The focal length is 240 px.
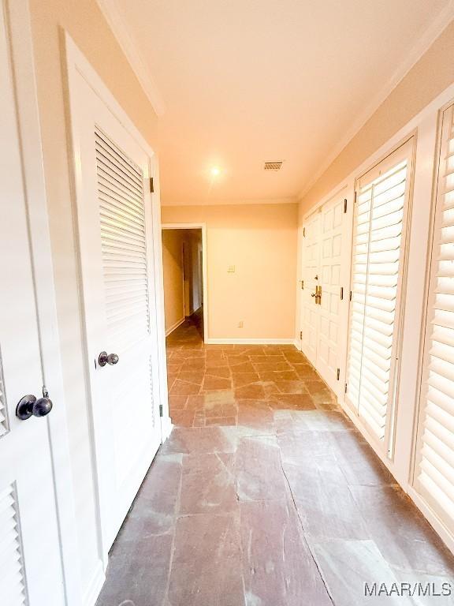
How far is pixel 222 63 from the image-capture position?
1385mm

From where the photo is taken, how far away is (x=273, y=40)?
1249 mm

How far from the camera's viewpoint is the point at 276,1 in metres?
1.07

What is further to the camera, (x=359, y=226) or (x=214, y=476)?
(x=359, y=226)

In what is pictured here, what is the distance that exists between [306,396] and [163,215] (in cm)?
341

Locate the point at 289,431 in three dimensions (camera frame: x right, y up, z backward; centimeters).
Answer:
(51, -103, -194)

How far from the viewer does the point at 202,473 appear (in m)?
1.55

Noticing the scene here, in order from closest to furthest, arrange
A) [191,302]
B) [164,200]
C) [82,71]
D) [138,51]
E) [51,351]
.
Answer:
[51,351]
[82,71]
[138,51]
[164,200]
[191,302]

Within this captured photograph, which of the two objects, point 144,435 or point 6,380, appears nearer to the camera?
point 6,380

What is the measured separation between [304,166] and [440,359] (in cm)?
242

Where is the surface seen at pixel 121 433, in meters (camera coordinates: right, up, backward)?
(-0.54, -0.67, -1.23)

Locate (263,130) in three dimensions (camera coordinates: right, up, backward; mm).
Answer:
(309, 1454, -2033)

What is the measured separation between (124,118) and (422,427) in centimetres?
220

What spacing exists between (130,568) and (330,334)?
2342 mm

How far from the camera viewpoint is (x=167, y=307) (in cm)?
476

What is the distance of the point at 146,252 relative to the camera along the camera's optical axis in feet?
4.99

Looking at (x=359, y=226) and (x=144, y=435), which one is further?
(x=359, y=226)

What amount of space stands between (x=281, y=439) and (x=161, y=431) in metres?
0.91

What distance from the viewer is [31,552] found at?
0.65 metres

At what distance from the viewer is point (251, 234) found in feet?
13.2

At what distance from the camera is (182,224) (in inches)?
158

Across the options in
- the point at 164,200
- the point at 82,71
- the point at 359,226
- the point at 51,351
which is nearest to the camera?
the point at 51,351

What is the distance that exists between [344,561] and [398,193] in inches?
75.3
